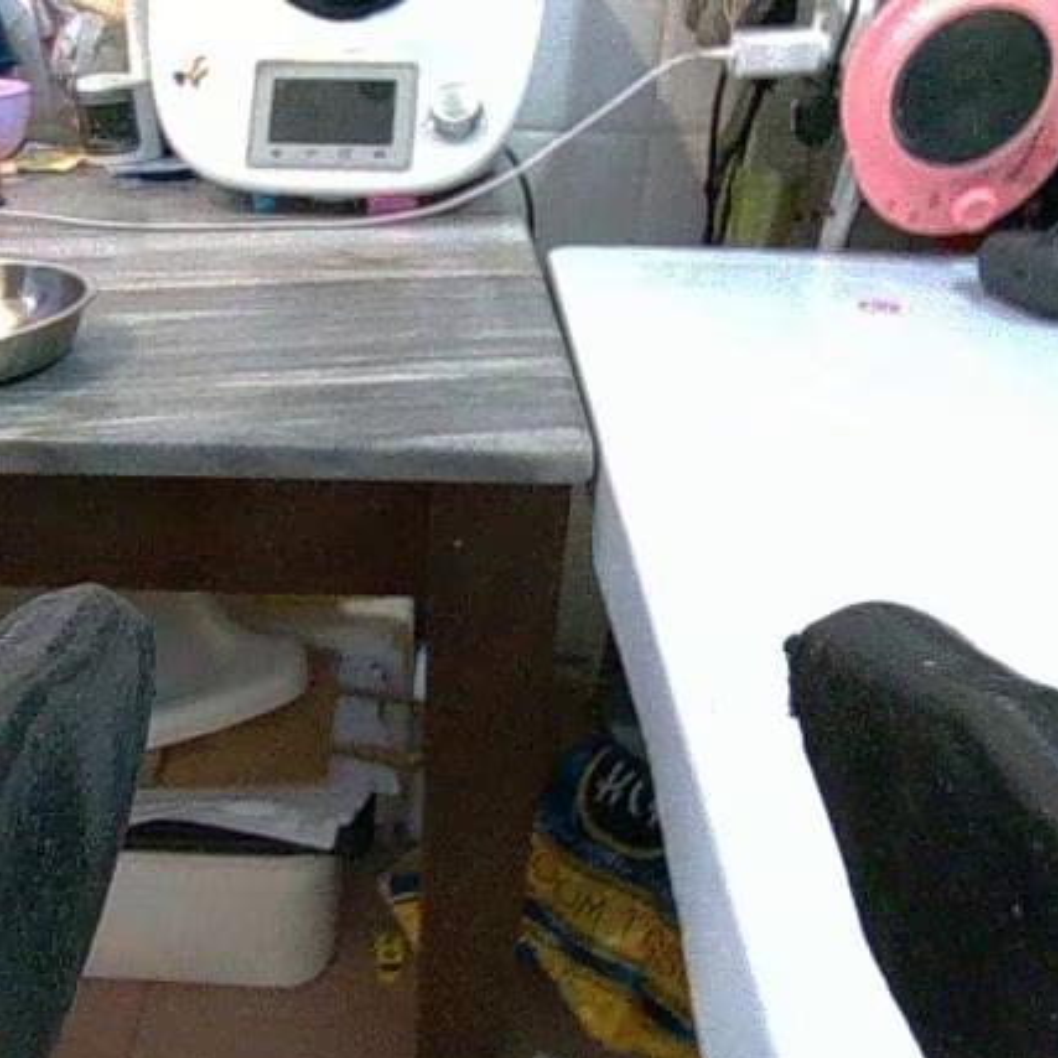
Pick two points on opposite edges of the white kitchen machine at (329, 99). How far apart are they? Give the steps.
Physical size ≈ 26.5 cm
Opposite edges: (157, 99), (521, 99)
Size in pixels = 521 − 157 = 364 px
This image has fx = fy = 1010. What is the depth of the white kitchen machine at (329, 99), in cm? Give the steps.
Depth = focal length × physical size / size in pixels = 1010 × 26.5 / 364 = 73.5 cm
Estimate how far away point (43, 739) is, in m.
0.07
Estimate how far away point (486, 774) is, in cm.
51.2
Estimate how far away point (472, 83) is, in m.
0.70
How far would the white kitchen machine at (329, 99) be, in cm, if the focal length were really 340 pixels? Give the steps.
Depth = focal length × physical size / size in pixels = 340 × 26.5 / 364 = 24.8 cm
